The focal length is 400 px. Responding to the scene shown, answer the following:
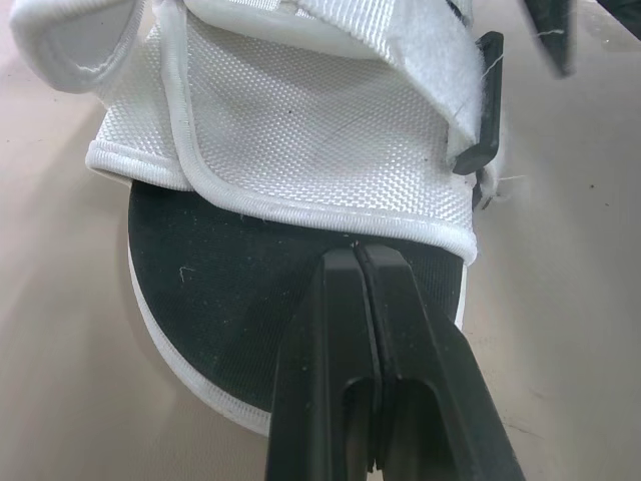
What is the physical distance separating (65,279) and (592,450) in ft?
0.460

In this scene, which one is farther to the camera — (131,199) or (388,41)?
(131,199)

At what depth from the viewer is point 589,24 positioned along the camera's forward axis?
0.677 feet

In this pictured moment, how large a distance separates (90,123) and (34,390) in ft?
0.334

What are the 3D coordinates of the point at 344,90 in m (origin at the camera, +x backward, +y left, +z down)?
(-0.114, -0.006, -0.043)

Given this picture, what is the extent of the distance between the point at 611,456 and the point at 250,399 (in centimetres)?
8.2

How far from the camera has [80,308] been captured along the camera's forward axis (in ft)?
0.345

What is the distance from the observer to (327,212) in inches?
3.96

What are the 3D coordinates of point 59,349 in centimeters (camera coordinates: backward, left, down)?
(-9.9, 6.7, 2.9)

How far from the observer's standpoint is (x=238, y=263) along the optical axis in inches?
4.05

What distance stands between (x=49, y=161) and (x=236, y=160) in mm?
80

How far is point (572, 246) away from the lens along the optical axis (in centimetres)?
12.0

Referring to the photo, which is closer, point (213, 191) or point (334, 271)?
point (334, 271)

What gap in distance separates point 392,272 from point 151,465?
67mm

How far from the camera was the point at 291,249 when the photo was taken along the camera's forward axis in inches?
4.04

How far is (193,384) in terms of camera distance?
92mm

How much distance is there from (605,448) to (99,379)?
0.119 metres

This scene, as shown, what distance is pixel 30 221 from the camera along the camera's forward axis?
0.122 m

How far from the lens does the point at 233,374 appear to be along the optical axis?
9.2 cm

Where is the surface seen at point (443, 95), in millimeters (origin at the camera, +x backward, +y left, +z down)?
(-88, -27, -32)

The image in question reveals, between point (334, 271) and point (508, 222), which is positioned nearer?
point (334, 271)
